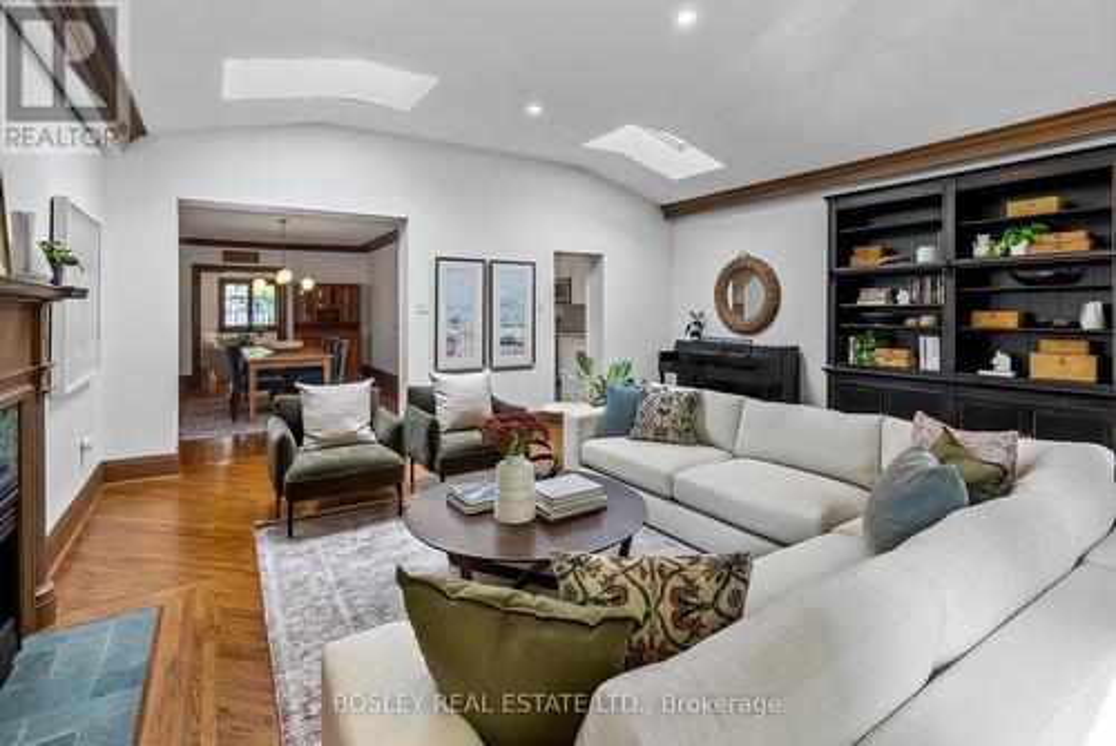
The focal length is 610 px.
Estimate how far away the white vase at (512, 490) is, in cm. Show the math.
Opposite edges: (516, 455), (514, 525)
Physical size: about 30.2 cm
Size in pixels = sqrt((516 - 514)^2 + (525 - 455)^2) = 70 px
Distance from the camera = focal length * physical size / size in pixels = 610 * 30.2 / 70 = 263.2 cm
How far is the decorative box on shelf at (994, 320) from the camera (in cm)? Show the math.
Opposite edges: (970, 319), (1023, 319)
Physical size: about 39.7 cm
Size in pixels = 1023 - 970 = 53 px
Distance from the camera = focal length * physical size / size in pixels = 610 * 39.7 / 53 = 456.9 cm
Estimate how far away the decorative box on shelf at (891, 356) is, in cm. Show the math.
Opposite edges: (871, 357), (916, 358)
Physical size: about 38.8 cm
Size in pixels = sqrt((916 - 871)^2 + (358 - 357)^2) = 45 px
Distance from the camera = focal length * physical size / size in pixels = 610 * 38.8 / 45 = 526.0 cm
